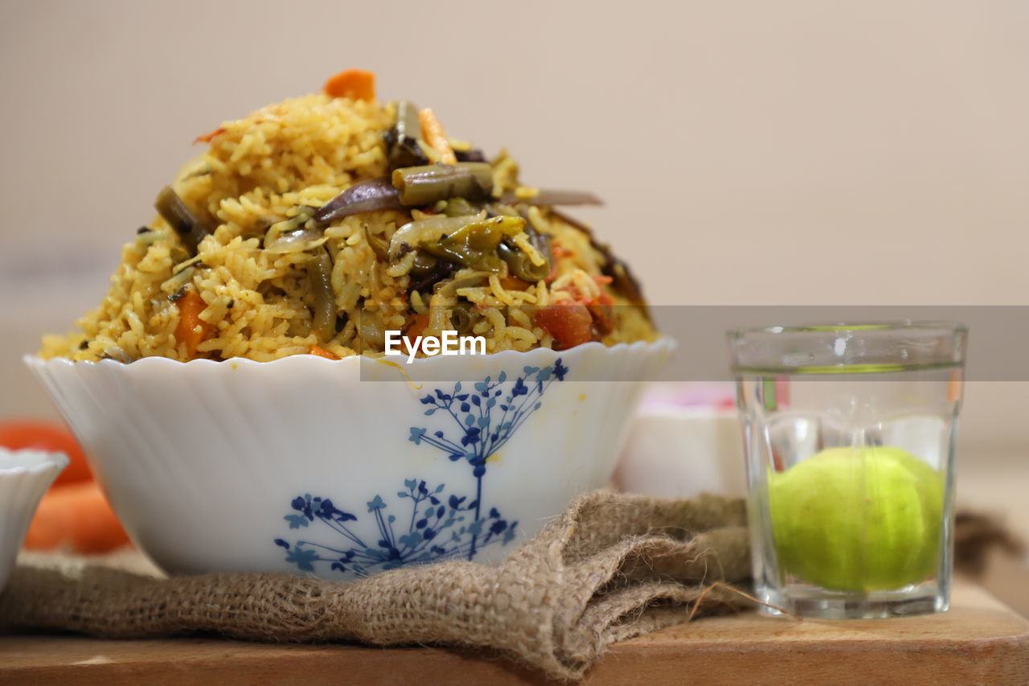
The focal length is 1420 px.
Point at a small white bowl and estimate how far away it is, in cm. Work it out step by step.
Pixel: (349, 452)
Edges: (92, 462), (621, 437)
Size in pixels = sqrt((621 - 92)^2 + (462 - 437)^2) = 530 px
Real size ≈ 15.4 cm
Depth = focal length * real size / size in pixels = 1420 * 15.4 / 530 = 41.3 cm
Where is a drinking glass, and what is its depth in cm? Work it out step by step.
Pixel: (850, 463)
Edges: (846, 326), (854, 616)
Size in pixels = sqrt((854 - 846)^2 + (616 - 326)^2) = 290 px
Real size ≈ 8.7 cm
Depth = focal length * real size / size in pixels = 1420 * 8.7 / 290 = 42.6 cm
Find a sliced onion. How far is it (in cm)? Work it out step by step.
Pixel: (555, 198)
Edges: (500, 199), (602, 200)
Size in pixels = sqrt((602 - 500)^2 + (200 - 199)^2) = 102 px
Real size ≈ 3.4 cm
Depth = focal length * real size / size in pixels = 1420 * 3.4 / 102 = 47.3 cm
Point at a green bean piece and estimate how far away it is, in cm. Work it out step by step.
Pixel: (443, 182)
Edges: (394, 186), (492, 178)
Size in pixels = sqrt((492 - 394)^2 + (186 - 178)^2) = 98 px
Real size ≈ 3.0 cm
Depth = focal length * real size / size in pixels = 1420 * 3.0 / 98 = 43.5 cm
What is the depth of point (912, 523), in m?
0.418
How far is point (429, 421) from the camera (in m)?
0.405
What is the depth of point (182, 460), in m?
0.411
